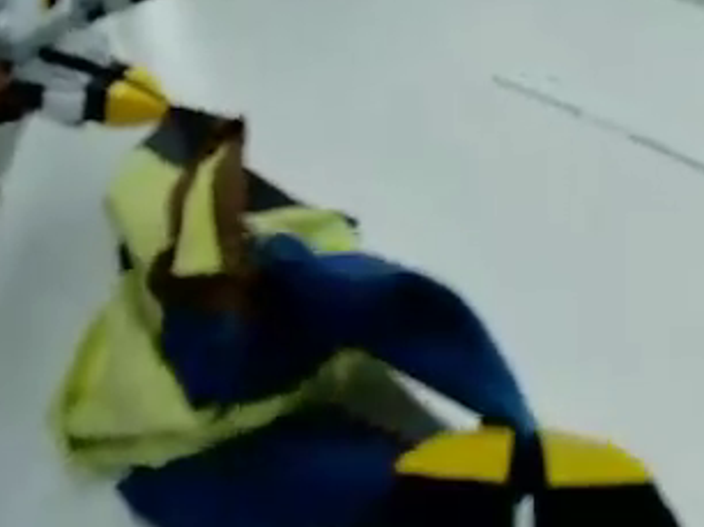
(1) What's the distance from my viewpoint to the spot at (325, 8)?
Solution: Its depth is about 84 cm.
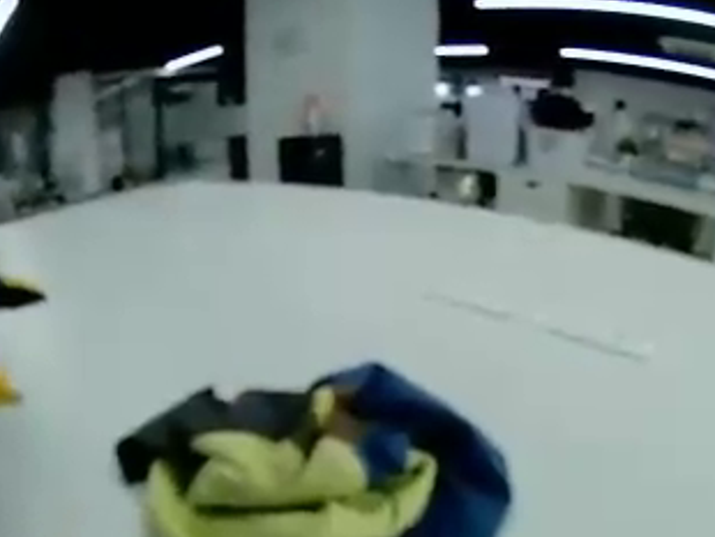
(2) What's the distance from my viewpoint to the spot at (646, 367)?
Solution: Its depth is about 43 cm.
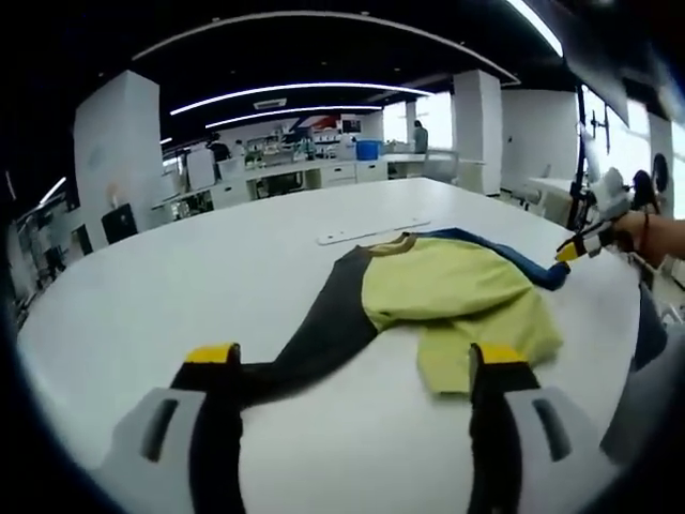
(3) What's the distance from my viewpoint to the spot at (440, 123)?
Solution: Its depth is about 485 cm.
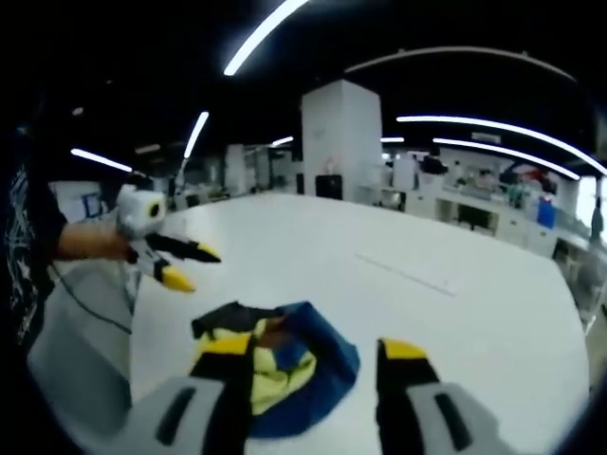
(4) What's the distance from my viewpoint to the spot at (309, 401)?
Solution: Its depth is about 17 cm.
